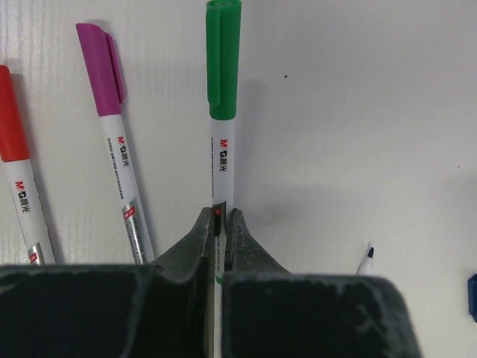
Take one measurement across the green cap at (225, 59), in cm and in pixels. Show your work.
Actual size ~ 1.1 cm
Endpoints: (207, 58), (238, 60)
Size in the image = sqrt((238 - 207)**2 + (60 - 58)**2) = 31 px
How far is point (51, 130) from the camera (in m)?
0.142
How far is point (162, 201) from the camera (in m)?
0.160
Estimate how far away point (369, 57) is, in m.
0.179
